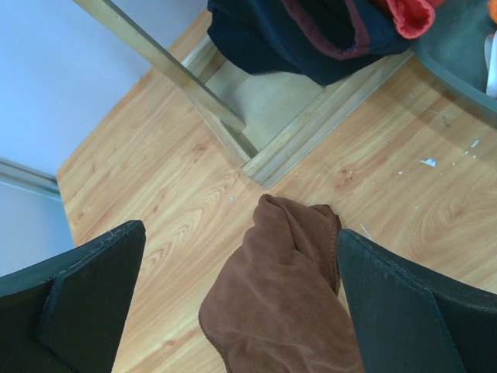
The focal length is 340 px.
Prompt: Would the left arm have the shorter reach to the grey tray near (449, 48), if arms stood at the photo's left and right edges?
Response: no

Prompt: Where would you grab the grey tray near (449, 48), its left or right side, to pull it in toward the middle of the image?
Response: left

